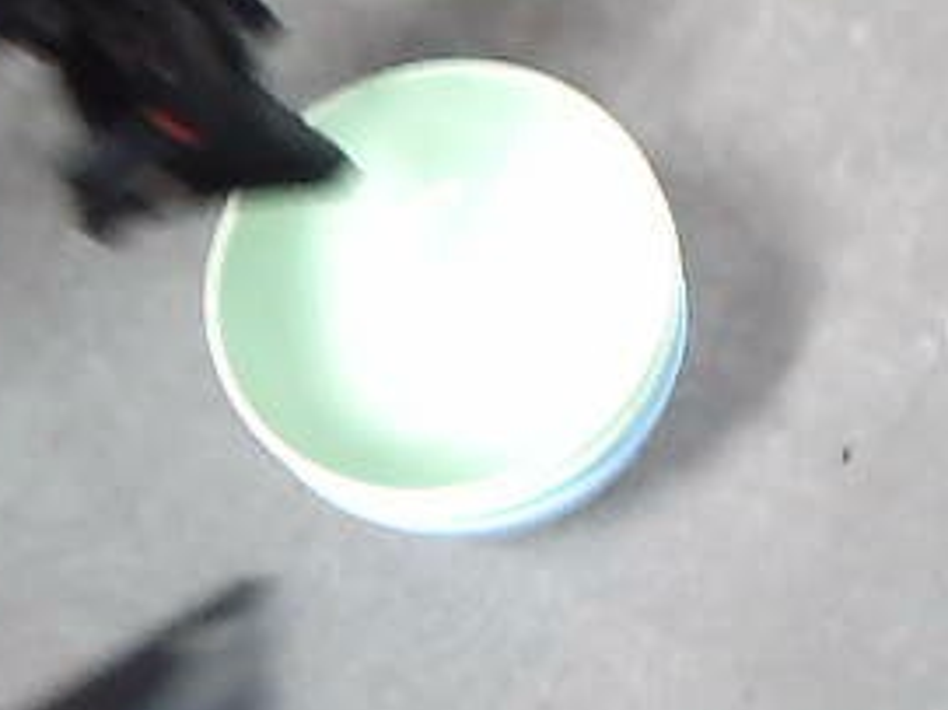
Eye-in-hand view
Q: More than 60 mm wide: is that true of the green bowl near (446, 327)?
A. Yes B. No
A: A.
